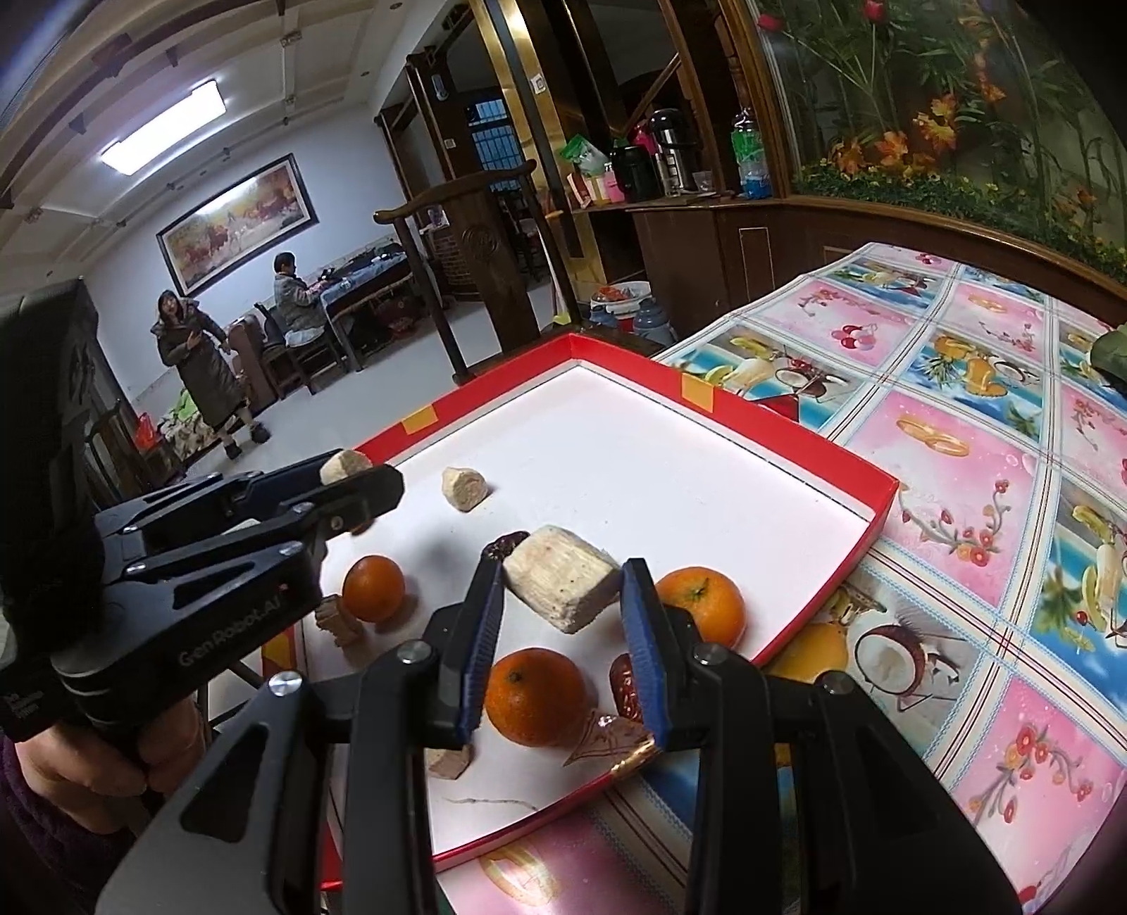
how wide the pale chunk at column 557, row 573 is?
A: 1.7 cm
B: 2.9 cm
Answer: B
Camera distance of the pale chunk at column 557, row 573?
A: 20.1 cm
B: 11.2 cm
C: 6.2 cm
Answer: B
